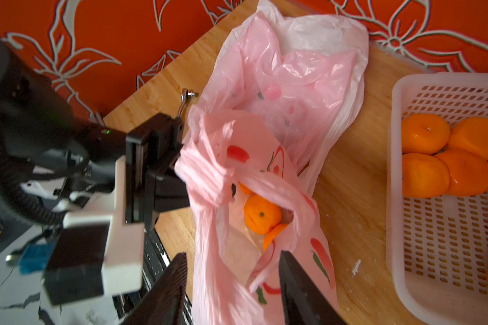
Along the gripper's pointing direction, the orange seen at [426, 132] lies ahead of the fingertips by 25 cm.
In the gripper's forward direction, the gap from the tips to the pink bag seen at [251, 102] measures 44 cm.
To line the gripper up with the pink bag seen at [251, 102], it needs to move 4 cm right.
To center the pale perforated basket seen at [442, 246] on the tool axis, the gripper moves 36 cm right and 18 cm down.
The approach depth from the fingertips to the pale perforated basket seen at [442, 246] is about 16 cm.
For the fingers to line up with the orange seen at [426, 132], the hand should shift 34 cm right.
